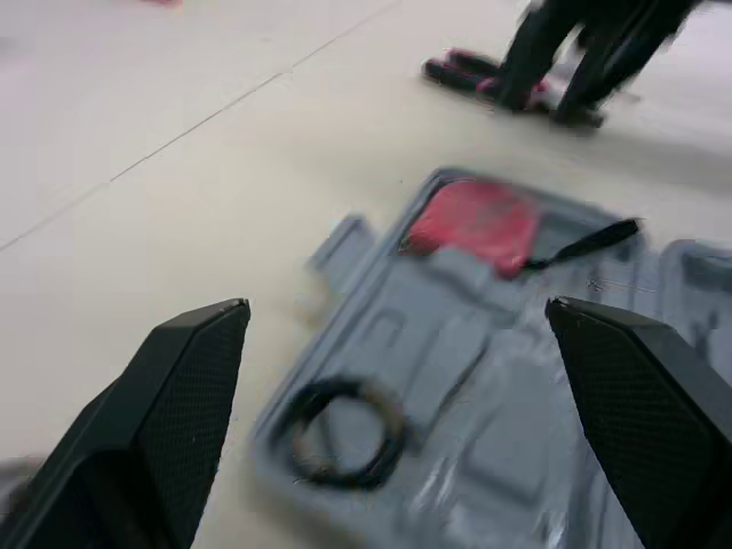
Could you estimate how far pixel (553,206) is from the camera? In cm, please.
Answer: 25.6 centimetres
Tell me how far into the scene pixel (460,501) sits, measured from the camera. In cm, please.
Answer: 15.1 centimetres
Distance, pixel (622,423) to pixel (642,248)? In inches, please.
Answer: 7.8 inches
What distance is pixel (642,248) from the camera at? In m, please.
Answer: 0.236 metres
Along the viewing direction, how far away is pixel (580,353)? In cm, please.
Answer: 8.9 centimetres
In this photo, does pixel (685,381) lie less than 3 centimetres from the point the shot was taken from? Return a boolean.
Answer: false
